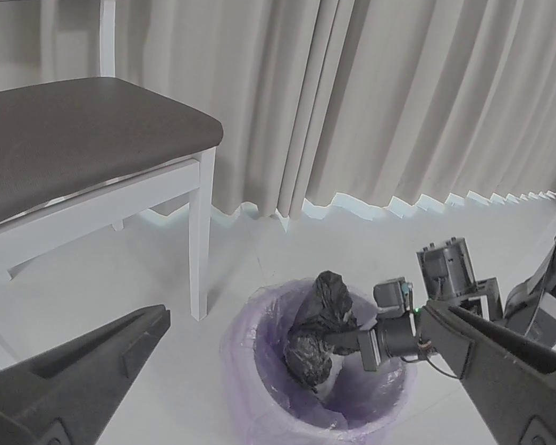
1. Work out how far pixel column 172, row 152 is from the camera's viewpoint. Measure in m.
Its depth is about 0.287 m.
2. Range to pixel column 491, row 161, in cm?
The depth is 122.2 cm.
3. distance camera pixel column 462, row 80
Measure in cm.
It's roughly 77.2 cm from the lens.
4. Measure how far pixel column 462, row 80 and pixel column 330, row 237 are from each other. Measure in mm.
That's roughly 745 mm.
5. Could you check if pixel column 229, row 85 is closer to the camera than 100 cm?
yes
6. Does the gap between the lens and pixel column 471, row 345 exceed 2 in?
yes
